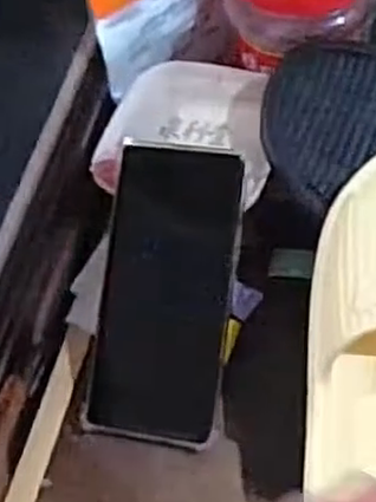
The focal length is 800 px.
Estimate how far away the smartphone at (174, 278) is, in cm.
45.0
